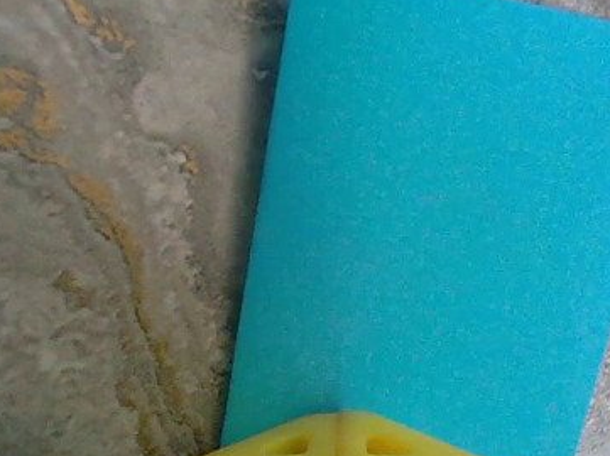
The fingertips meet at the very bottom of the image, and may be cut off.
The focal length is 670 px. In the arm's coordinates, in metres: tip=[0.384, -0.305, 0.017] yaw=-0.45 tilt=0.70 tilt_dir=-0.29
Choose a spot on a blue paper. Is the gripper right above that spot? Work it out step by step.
Blue paper: at (470, 141)
Where the gripper would land: (327, 447)
Gap right in the image ≈ 0.013 m
Gap up in the image ≈ 0.044 m
Image right, in the arm's axes = (cos(yaw), sin(yaw)) = (cos(-0.45), sin(-0.45)) = (0.900, -0.435)
Image up, in the arm's axes = (-sin(yaw), cos(yaw)) = (0.435, 0.900)
Move = gap right × image right + gap up × image up = 0.013 × (0.900, -0.435) + 0.044 × (0.435, 0.900) = (0.031, 0.034) m
Goal = tip + move = (0.384, -0.305) + (0.031, 0.034) = (0.415, -0.271) m
Length of the move = √(0.031² + 0.034²) = 0.046 m
Lined up (within 0.02 m)? 0.046 ≥ 0.02, so no
